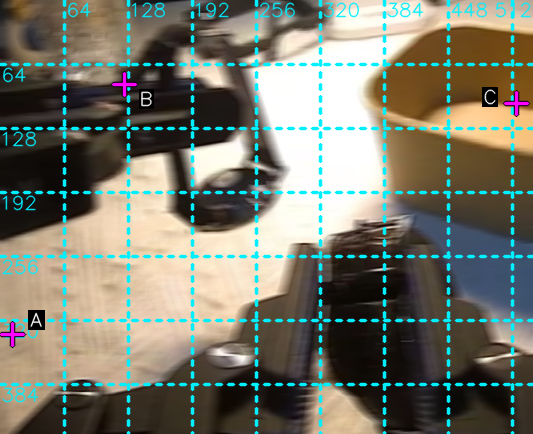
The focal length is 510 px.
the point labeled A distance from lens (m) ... 0.233
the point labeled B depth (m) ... 0.155
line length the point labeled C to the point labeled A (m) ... 0.314
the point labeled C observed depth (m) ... 0.273
